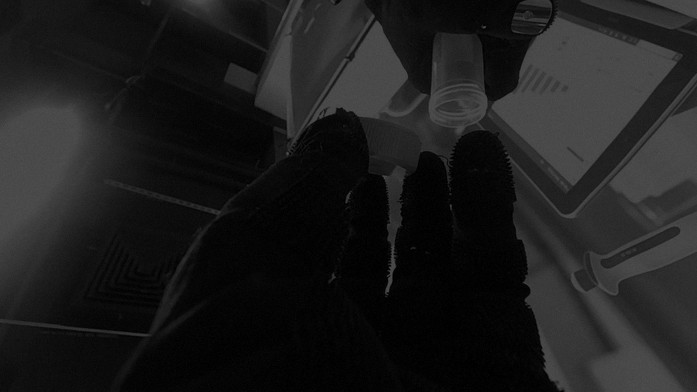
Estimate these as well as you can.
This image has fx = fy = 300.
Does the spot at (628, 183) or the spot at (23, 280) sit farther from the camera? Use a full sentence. From the camera's viewpoint, the farther of the spot at (628, 183) and the spot at (23, 280) is the spot at (23, 280).
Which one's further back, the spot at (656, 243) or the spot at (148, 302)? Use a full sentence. In terms of distance to the camera, between the spot at (656, 243) and the spot at (148, 302) the larger belongs to the spot at (148, 302).
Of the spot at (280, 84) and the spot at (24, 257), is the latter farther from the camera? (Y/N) N
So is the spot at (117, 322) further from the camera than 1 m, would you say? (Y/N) Y
